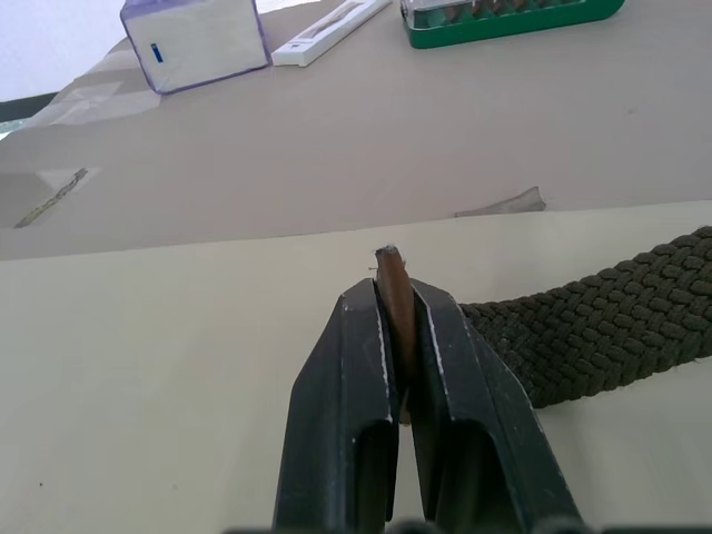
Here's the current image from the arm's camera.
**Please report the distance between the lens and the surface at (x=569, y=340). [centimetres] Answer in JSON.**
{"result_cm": 10.5}

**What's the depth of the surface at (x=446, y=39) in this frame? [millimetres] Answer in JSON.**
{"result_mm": 316}

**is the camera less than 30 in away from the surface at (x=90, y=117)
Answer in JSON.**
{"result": true}

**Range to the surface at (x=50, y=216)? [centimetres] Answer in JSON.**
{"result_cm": 23.8}

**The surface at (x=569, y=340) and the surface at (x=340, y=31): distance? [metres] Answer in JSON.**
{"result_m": 0.356}

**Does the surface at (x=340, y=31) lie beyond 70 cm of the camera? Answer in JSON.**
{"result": false}

